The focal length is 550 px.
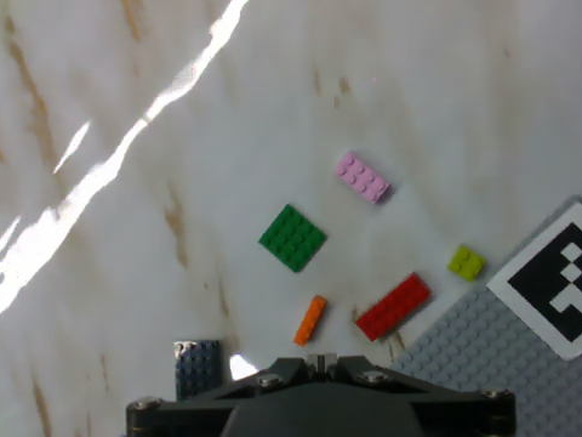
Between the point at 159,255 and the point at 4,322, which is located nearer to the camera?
the point at 159,255

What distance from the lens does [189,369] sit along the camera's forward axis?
0.37 metres

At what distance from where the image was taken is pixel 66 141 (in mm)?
385

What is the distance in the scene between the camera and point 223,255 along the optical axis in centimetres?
36.3

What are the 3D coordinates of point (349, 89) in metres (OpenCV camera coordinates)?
(0.036, -0.078, 0.329)

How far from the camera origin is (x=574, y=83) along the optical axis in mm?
295

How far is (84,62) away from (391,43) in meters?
0.20

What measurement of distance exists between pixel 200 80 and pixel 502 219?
206 mm

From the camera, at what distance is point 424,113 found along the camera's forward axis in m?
0.32

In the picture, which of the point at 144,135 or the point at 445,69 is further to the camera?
the point at 144,135

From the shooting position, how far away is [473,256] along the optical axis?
312mm

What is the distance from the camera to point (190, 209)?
14.40 inches

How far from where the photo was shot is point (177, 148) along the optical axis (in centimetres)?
36.4

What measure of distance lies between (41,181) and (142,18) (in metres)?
0.13

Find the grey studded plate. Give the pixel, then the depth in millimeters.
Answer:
[570,376], 312 millimeters

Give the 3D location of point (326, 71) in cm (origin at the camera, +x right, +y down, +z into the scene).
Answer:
(2.2, -9.0, 33.2)

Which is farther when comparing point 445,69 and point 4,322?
point 4,322

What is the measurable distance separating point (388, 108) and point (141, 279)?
201 mm
